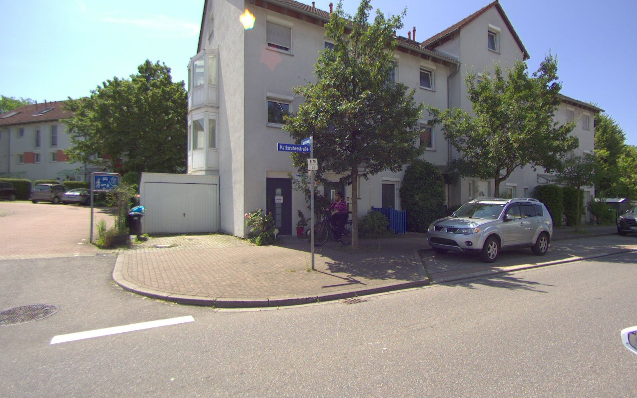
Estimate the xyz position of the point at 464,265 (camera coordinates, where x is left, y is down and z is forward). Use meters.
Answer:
(-3.53, 1.51, 8.04)

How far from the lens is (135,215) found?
11.3 meters

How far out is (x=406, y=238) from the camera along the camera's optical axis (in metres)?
11.8

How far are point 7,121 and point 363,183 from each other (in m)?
42.2

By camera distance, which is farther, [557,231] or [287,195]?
[557,231]

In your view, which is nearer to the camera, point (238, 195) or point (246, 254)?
point (246, 254)

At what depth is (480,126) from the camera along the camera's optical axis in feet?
39.2

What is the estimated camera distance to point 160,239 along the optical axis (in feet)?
35.6

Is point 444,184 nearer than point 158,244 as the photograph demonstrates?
No

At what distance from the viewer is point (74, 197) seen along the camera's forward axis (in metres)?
26.0

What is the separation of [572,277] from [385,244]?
469 centimetres

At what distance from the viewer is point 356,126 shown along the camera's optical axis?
873 cm

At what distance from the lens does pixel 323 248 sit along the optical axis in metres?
9.24

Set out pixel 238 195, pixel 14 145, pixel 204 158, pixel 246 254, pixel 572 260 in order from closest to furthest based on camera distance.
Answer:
pixel 246 254
pixel 572 260
pixel 238 195
pixel 204 158
pixel 14 145

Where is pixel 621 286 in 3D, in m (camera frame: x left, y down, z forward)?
(-5.55, 1.52, 6.04)

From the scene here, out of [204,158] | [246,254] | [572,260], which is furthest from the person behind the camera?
[204,158]

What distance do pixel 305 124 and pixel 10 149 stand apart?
143ft

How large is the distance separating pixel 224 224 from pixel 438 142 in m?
11.1

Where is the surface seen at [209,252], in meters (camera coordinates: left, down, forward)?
(2.87, 1.28, 8.40)

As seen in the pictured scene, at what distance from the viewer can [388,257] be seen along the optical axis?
8254 mm

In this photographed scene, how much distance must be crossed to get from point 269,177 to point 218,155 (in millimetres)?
3754

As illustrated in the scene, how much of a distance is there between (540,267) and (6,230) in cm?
1602

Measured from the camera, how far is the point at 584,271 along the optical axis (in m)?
7.40
